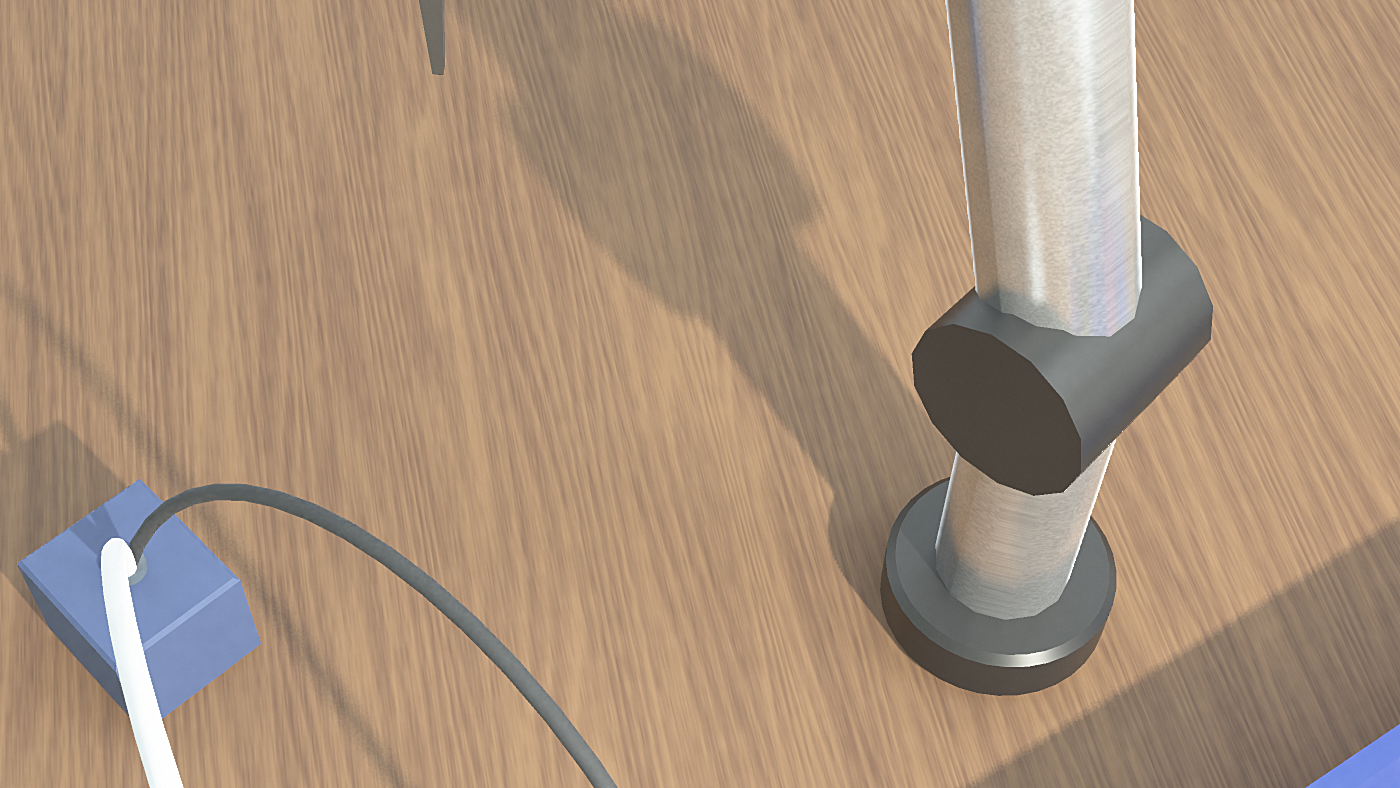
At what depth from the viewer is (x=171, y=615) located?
825 millimetres

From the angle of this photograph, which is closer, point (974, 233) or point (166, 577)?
point (974, 233)

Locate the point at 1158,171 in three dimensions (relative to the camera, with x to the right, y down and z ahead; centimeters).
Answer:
(26.0, -12.6, 108.1)

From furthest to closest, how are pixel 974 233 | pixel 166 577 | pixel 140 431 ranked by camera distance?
pixel 140 431 > pixel 166 577 > pixel 974 233

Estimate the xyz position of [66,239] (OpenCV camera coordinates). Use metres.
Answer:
(-0.344, -0.084, 1.033)

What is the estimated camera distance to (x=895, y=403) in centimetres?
97.8

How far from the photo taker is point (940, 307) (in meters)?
1.017

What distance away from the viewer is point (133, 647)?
0.606m

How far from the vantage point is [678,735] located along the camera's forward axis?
2.829 ft

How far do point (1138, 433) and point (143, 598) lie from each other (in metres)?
0.491

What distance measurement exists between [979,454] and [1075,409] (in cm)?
6.5

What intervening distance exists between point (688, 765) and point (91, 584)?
0.902ft

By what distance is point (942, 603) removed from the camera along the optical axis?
2.842 ft

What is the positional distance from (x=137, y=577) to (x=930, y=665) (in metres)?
0.357

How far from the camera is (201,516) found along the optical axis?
92.7cm

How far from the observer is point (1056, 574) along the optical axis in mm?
842

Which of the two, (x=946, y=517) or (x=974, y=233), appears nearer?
(x=974, y=233)

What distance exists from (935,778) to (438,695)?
0.229 meters

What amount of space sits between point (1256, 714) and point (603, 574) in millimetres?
310

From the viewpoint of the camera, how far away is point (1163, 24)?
115.5 cm

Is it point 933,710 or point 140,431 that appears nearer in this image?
point 933,710

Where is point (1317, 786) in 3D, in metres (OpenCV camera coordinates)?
(0.250, 0.159, 0.772)

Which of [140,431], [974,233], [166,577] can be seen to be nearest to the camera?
[974,233]
